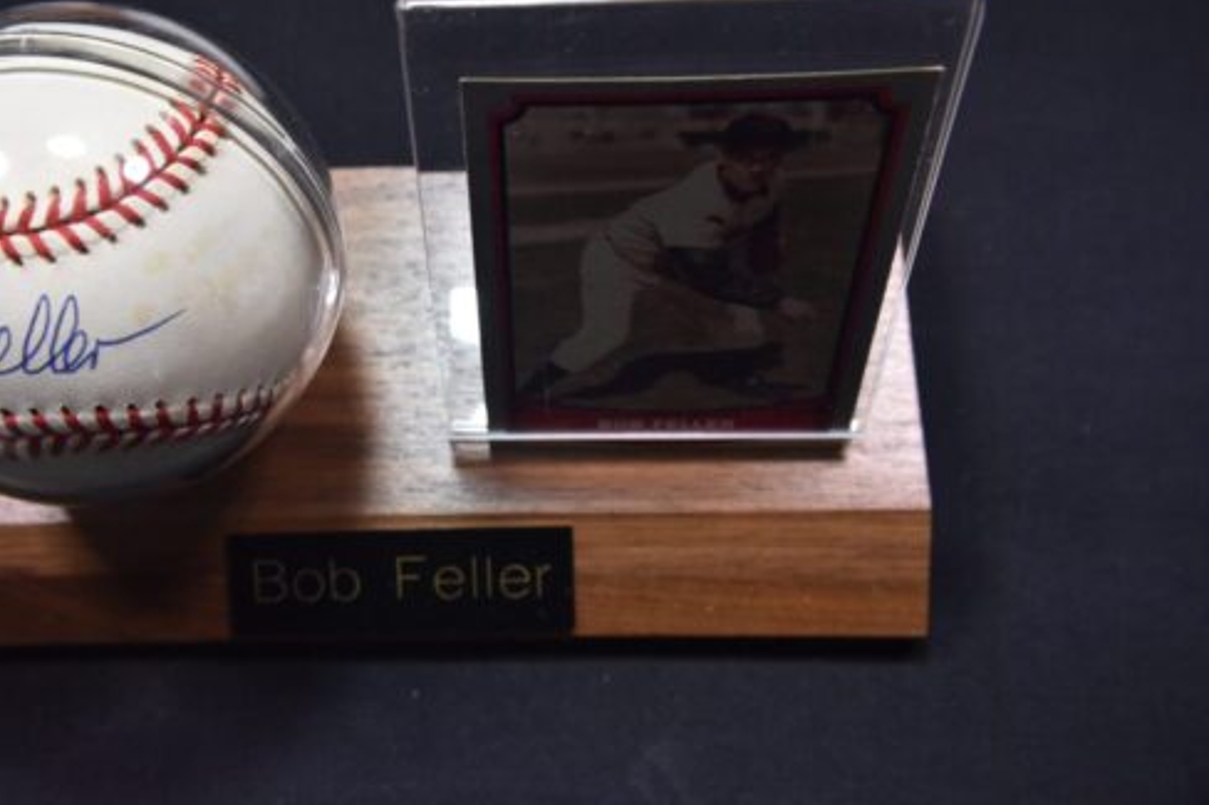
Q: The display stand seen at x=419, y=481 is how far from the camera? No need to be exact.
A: 540 mm
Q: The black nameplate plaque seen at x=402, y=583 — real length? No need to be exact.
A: 59 mm
